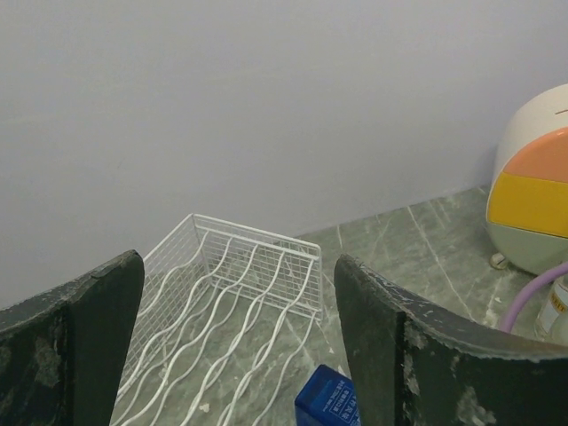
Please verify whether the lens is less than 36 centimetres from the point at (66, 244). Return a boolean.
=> false
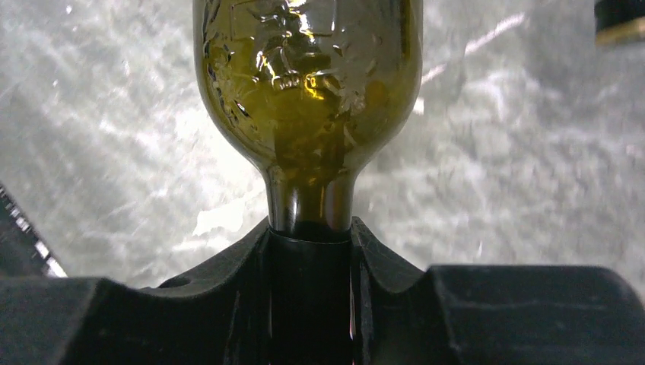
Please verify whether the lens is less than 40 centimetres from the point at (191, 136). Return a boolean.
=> true
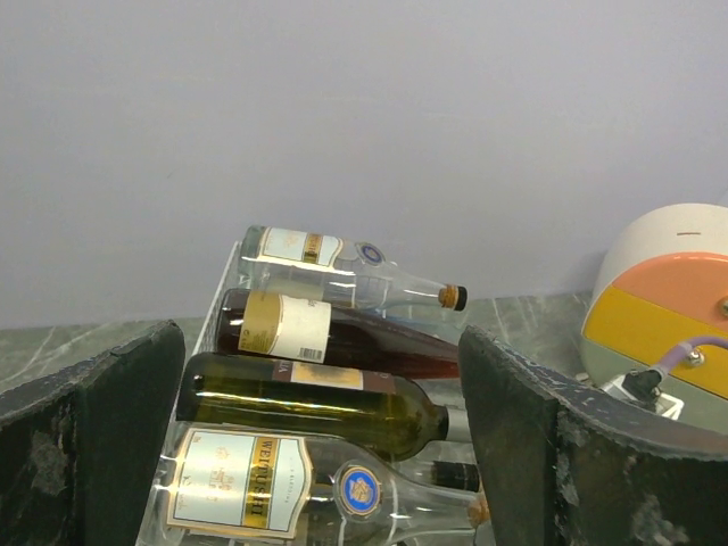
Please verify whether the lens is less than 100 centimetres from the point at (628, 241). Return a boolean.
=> true
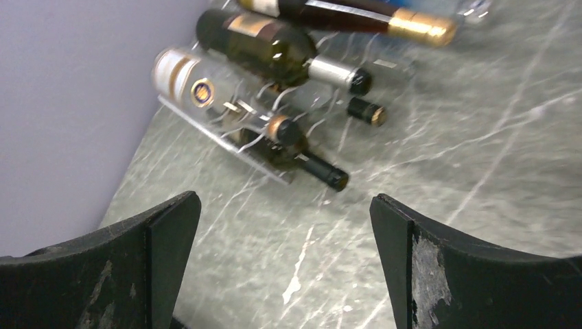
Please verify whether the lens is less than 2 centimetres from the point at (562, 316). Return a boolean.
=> false
